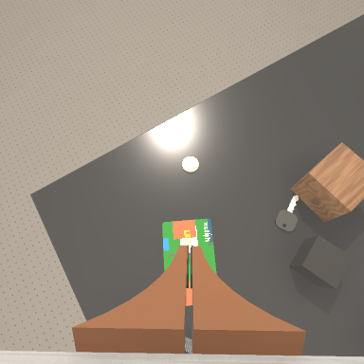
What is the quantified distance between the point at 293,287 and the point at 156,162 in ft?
0.662

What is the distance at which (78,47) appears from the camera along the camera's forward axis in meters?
1.287

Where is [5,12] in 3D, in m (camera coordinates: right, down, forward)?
(-0.919, -0.880, 1.383)

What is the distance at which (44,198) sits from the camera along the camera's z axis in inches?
11.99

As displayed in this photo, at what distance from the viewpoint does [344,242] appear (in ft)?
0.905

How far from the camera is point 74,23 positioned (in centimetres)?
134.4

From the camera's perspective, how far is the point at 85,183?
0.309m

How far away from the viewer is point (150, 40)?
1290mm

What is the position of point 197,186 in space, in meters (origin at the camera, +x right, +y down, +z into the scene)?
(0.018, 0.005, 0.303)

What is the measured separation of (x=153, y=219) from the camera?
29.2 cm

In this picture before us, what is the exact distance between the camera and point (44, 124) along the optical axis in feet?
3.754

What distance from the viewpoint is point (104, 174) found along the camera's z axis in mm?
312

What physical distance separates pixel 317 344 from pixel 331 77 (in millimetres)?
325

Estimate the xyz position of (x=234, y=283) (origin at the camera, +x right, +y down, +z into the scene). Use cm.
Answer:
(5.4, 10.4, 26.7)

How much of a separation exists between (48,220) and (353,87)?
0.418 meters

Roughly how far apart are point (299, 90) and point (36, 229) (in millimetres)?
998
